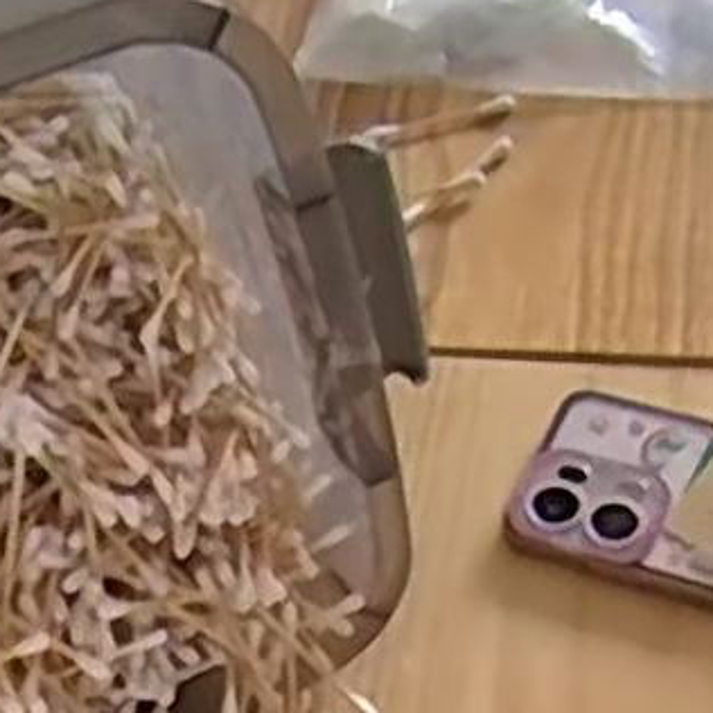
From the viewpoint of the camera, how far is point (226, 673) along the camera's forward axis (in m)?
0.514

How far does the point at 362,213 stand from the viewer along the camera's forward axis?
0.479m

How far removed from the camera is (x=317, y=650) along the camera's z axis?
1.703 ft

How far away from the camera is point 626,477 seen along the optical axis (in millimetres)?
573

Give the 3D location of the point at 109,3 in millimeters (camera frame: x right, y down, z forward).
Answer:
(-62, -89, 401)

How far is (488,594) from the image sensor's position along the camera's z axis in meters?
0.558

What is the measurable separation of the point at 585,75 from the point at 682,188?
88 millimetres

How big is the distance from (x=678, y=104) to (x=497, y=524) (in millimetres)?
271

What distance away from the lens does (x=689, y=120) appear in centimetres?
73.5

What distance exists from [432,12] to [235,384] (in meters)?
0.337

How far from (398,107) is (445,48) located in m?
0.041

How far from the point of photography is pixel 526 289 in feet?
2.190

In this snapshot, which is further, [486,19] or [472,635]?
[486,19]

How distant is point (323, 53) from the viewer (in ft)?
2.554

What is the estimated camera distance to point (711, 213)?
2.248 ft

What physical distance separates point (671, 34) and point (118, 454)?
0.420 m

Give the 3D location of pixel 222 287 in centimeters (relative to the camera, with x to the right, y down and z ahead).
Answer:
(-4.5, -2.3, 52.6)

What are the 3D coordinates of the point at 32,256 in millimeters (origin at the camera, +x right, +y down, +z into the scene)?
(-100, -31, 496)

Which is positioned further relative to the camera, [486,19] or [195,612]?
[486,19]

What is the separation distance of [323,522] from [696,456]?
0.481 ft
